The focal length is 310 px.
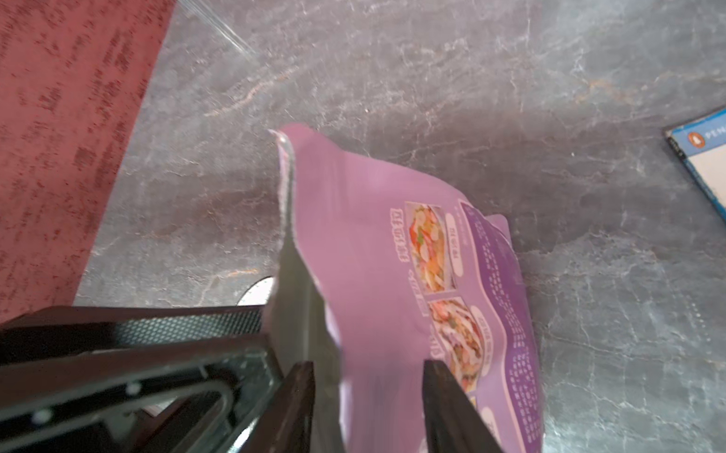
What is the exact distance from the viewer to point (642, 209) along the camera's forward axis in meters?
0.249

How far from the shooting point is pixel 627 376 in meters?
0.237

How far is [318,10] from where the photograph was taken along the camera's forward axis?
0.452 metres

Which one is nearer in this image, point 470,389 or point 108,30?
point 470,389

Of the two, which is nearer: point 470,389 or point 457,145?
point 470,389

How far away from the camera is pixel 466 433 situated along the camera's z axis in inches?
2.72

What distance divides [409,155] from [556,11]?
0.199 m

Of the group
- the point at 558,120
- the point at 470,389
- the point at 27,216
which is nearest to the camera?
the point at 470,389

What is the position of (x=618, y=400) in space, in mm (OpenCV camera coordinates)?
(186, 117, 238)

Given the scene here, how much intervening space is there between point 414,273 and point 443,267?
0.027m

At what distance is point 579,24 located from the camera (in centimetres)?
29.3

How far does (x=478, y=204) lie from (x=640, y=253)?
125mm

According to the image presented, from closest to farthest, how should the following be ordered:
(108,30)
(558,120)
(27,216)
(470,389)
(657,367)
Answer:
1. (470,389)
2. (657,367)
3. (558,120)
4. (27,216)
5. (108,30)

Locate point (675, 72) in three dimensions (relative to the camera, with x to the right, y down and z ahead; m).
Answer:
(0.262, -0.120, 0.254)

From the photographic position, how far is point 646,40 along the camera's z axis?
26.6cm

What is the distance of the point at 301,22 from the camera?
1.520 feet

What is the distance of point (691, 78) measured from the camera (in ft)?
0.815

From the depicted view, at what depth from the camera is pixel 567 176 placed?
27.6 centimetres

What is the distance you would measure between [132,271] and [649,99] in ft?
2.257

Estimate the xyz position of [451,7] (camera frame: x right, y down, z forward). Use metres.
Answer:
(0.106, -0.244, 0.356)

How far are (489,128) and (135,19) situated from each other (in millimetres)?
767

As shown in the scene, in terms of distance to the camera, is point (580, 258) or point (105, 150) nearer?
point (580, 258)

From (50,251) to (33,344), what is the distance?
67.5 centimetres
